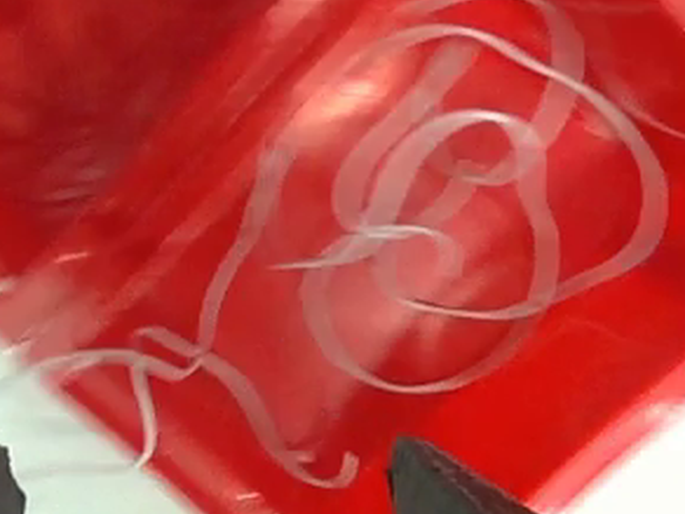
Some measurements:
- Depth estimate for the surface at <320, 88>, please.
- Roughly 20.0cm from the viewpoint.
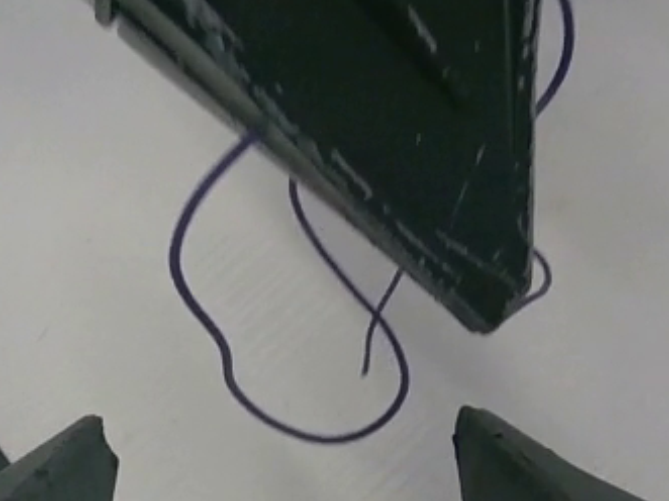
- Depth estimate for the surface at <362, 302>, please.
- Roughly 30.2cm from the viewpoint.
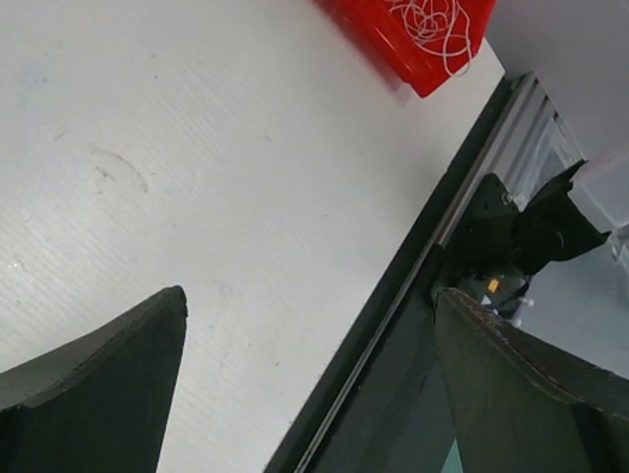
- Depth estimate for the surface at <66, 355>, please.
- Roughly 9.6cm from the viewpoint.
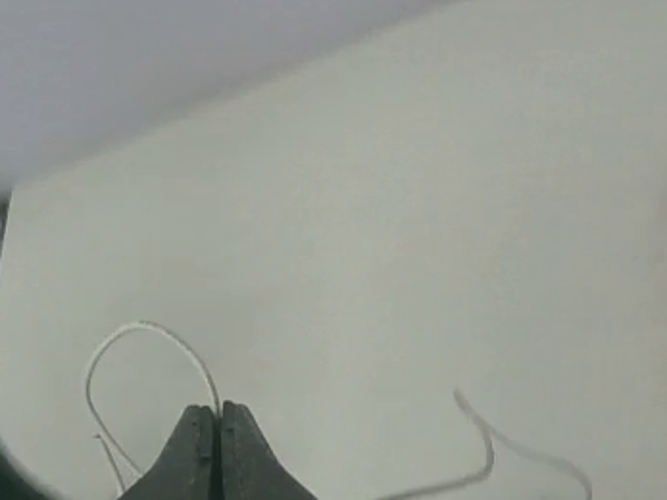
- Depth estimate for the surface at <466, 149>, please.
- Roughly 67.6cm from the viewpoint.
